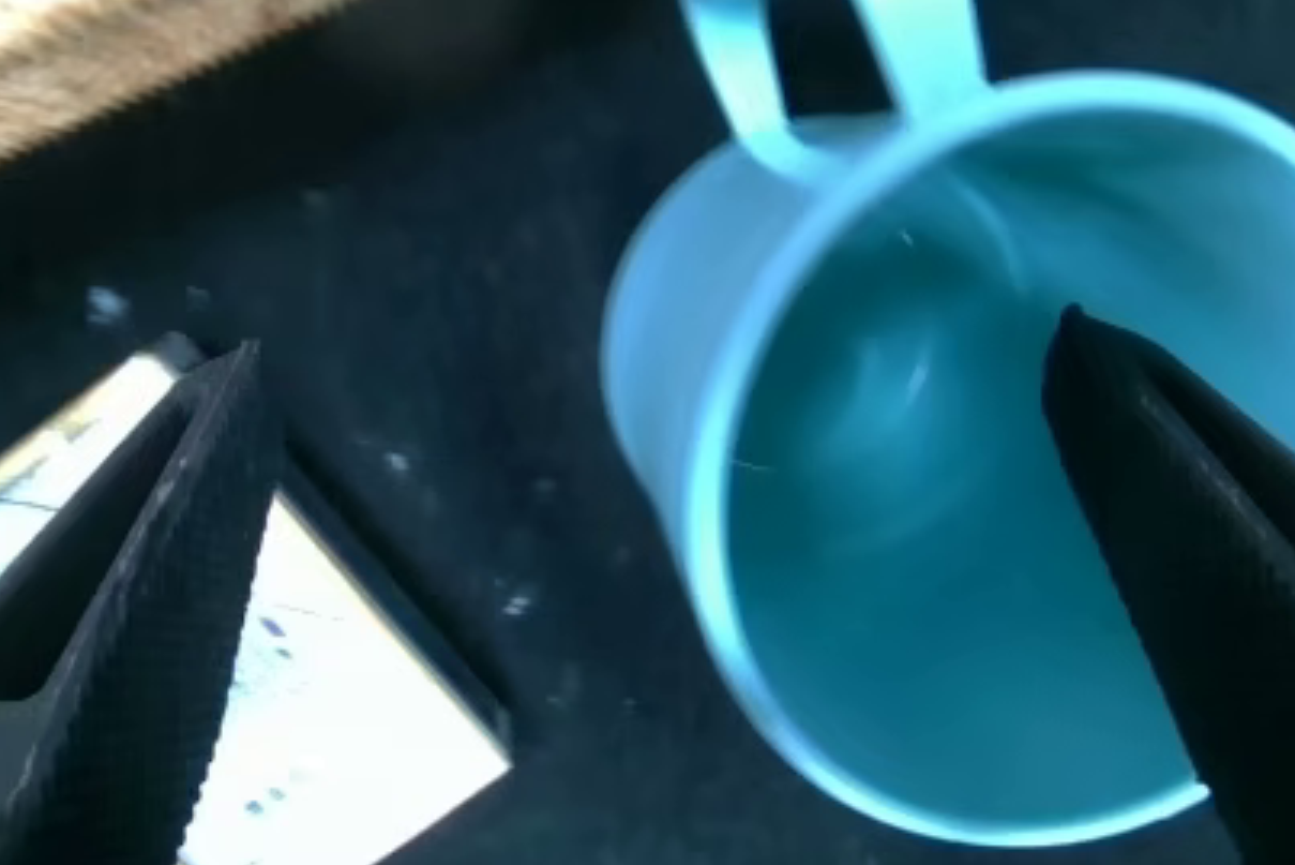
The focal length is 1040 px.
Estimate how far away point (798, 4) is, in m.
0.19
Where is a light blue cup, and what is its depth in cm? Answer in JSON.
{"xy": [859, 262], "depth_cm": 18.2}
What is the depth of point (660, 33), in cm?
17.8
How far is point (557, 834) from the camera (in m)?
0.21
